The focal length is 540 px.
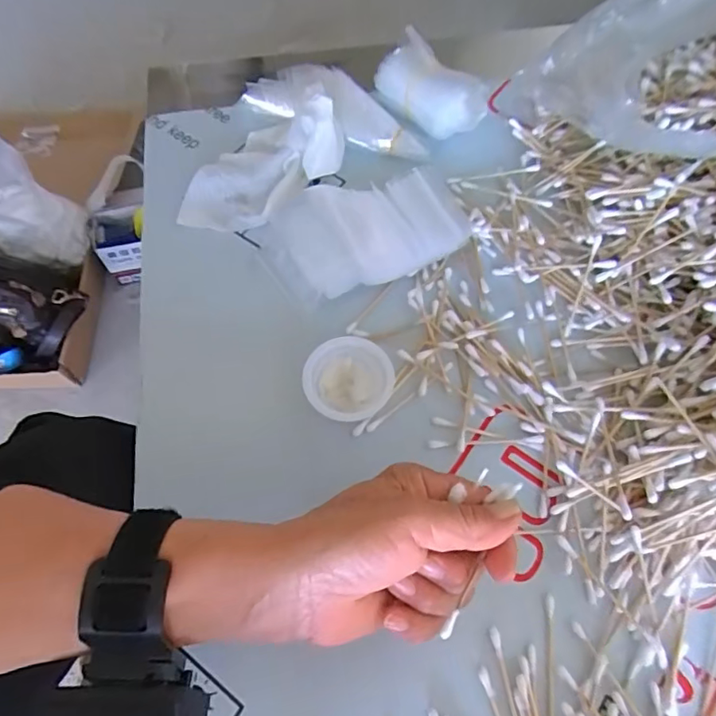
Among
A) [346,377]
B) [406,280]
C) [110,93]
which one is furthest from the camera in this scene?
[110,93]

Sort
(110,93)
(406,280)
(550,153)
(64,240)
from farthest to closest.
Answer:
(110,93) → (64,240) → (550,153) → (406,280)

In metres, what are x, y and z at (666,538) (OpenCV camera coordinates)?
(0.166, 0.097, 0.291)

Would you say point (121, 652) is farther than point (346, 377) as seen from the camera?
No

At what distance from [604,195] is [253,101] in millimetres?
280

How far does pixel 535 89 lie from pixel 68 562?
44.0cm

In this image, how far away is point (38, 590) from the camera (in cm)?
22.9

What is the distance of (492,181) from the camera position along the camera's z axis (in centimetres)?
41.9

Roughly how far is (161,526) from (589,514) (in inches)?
9.34

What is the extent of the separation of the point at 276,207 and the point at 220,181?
4.9cm

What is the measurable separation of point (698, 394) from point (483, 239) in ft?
0.56

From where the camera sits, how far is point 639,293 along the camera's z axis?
36.1 centimetres

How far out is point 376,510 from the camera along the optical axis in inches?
9.37

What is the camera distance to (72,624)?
9.28 inches

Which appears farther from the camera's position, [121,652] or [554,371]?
[554,371]

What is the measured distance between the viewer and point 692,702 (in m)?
0.28

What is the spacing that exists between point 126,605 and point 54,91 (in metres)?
1.14

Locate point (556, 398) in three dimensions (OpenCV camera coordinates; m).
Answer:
(0.123, 0.025, 0.335)

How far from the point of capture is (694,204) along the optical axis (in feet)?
1.08

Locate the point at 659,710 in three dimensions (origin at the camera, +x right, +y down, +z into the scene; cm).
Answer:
(15.3, 17.9, 27.4)

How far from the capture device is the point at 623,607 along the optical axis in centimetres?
29.4

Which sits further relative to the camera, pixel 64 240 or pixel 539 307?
pixel 64 240

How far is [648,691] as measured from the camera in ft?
0.91
